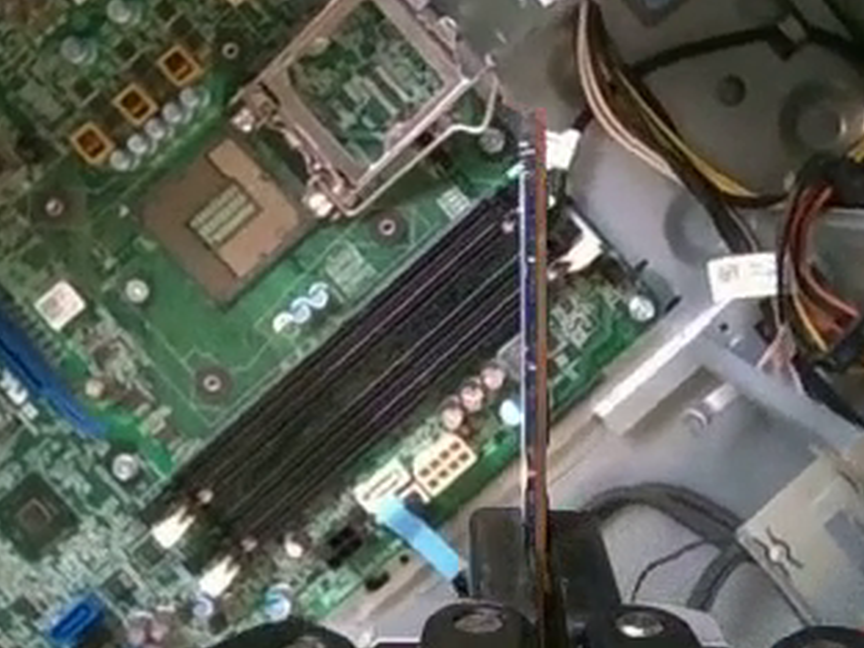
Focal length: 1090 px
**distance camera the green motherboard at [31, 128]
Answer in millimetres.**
344

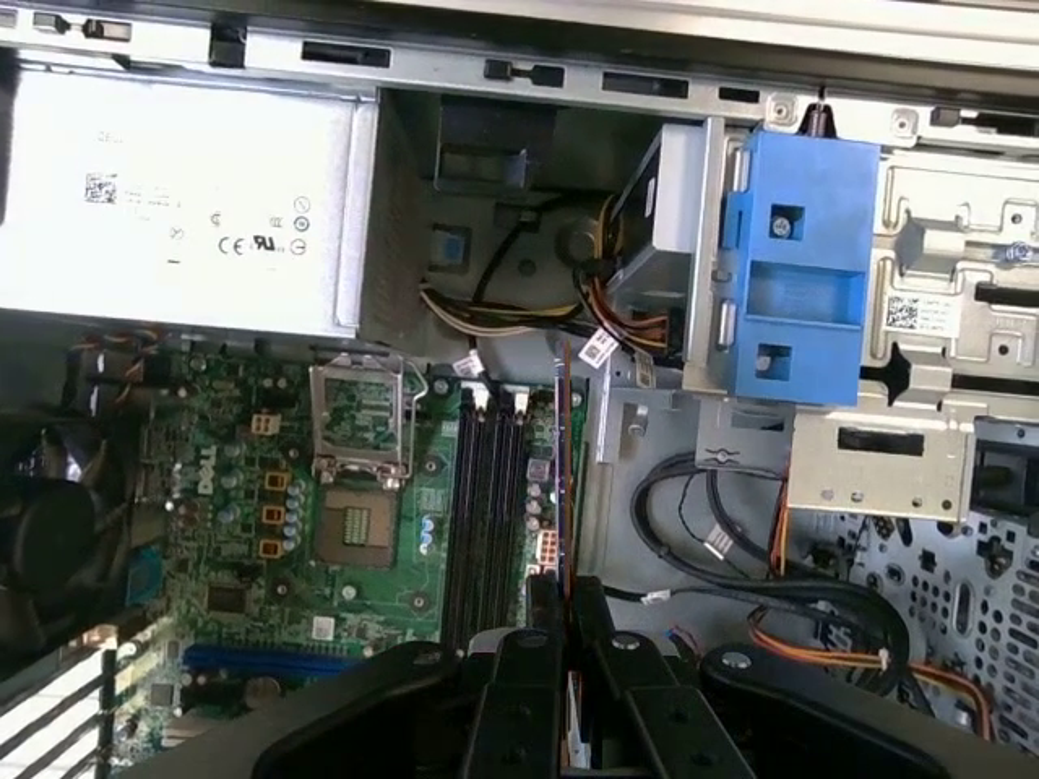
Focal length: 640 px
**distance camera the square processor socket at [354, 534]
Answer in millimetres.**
348

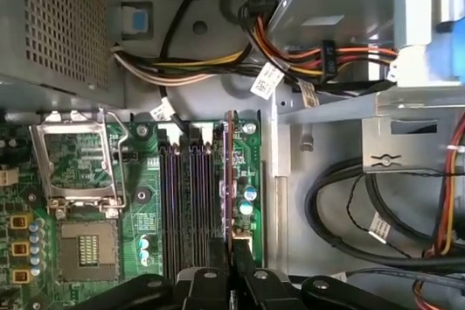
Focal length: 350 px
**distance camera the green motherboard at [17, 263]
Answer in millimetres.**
233

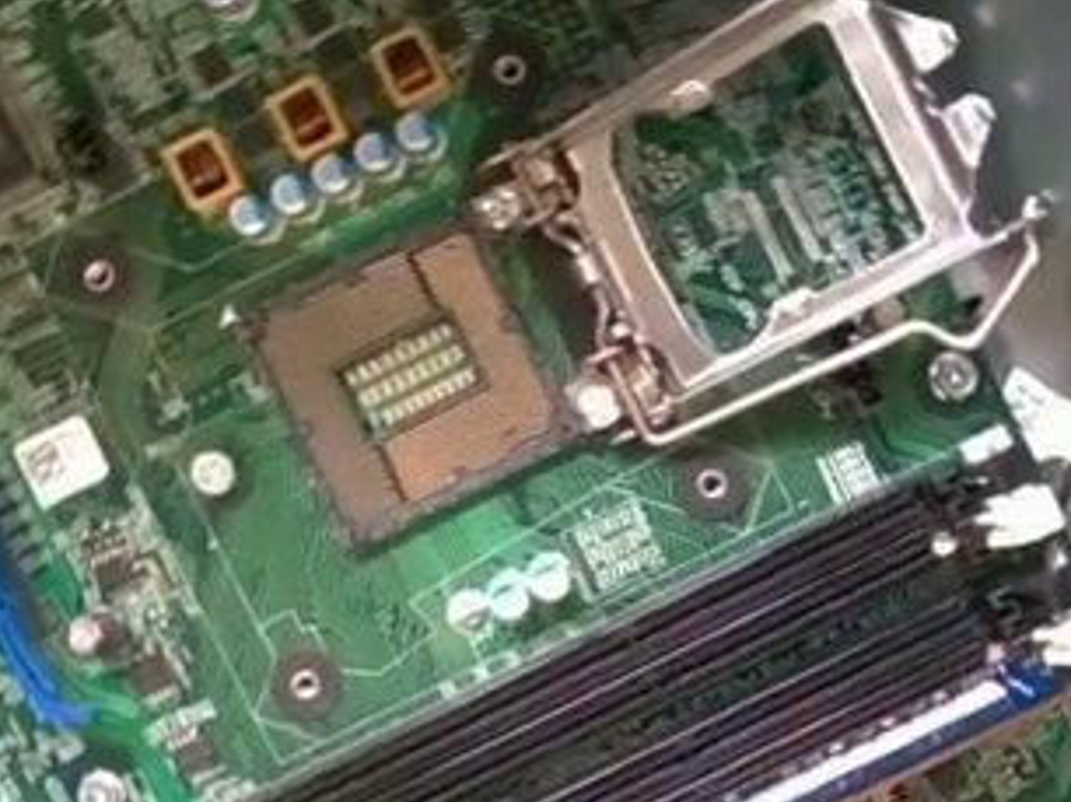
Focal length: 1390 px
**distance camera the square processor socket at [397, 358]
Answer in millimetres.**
225

